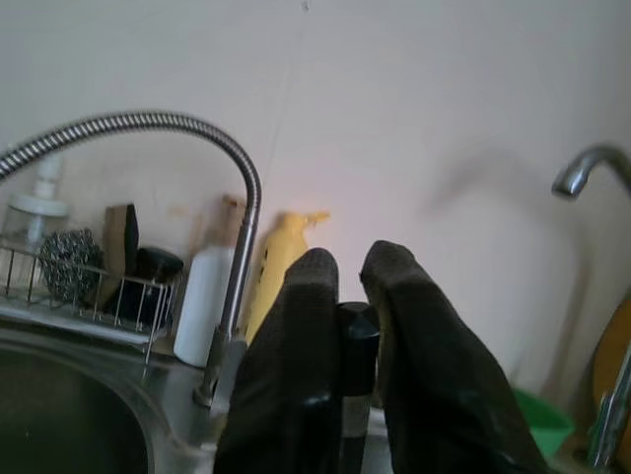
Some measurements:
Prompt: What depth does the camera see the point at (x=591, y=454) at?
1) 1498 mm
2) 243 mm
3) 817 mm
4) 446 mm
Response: 4

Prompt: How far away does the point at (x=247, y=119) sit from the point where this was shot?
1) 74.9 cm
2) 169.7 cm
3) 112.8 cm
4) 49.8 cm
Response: 4

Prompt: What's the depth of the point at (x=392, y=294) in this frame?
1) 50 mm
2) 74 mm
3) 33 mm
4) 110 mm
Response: 2

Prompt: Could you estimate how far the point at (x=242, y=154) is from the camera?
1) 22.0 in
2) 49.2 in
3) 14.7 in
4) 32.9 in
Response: 3

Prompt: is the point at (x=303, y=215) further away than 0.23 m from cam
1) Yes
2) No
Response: 1

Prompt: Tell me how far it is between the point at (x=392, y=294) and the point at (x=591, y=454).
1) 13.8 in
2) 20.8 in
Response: 2

